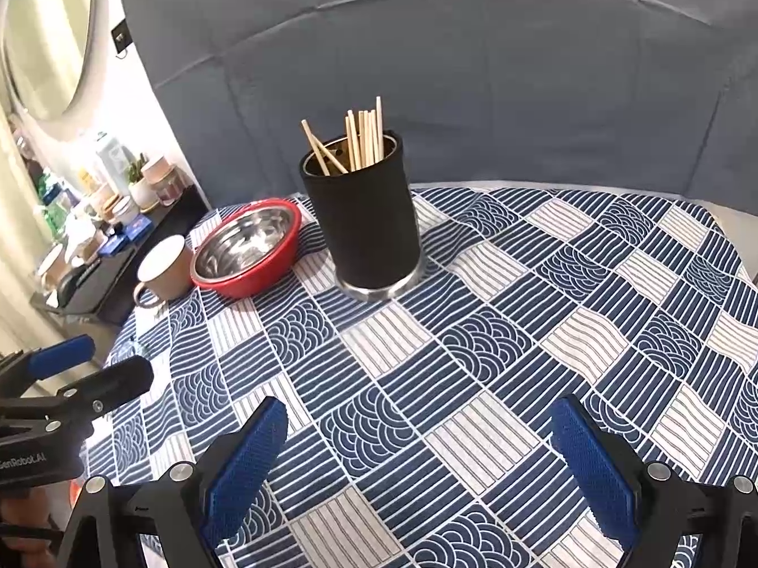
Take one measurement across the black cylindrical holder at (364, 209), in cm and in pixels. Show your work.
Actual size ≈ 9.8 cm
Edge pixels: (323, 232), (413, 207)
Size in pixels = √((413 - 323)² + (232 - 207)²) = 93 px
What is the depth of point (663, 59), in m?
0.289
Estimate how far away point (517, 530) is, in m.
0.228
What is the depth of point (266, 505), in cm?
26.4
